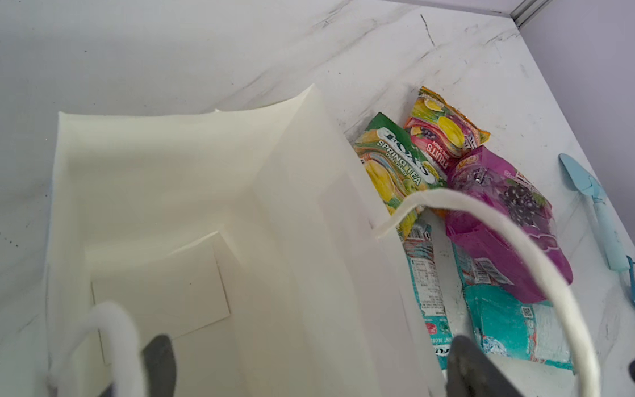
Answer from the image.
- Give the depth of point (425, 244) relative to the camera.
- Roughly 49 centimeters from the viewpoint.
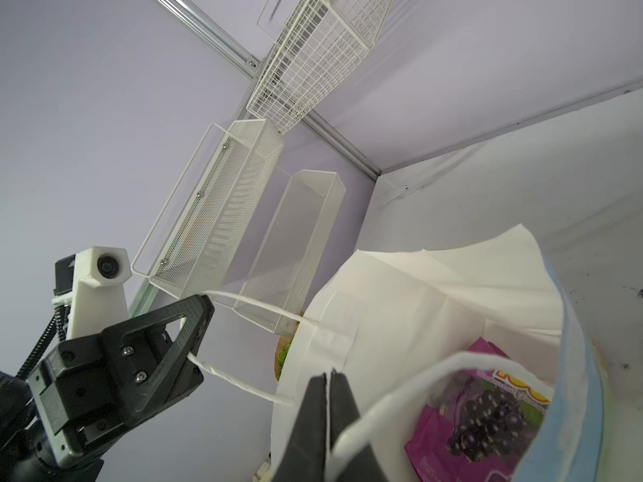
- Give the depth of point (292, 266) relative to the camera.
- Roughly 65 centimeters from the viewpoint.
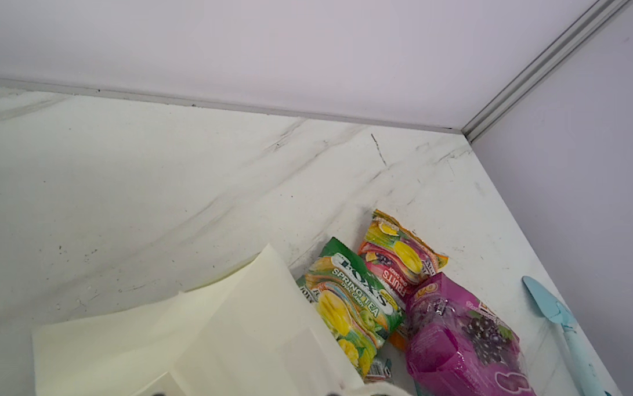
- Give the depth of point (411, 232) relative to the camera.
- Roughly 63 centimeters from the viewpoint.
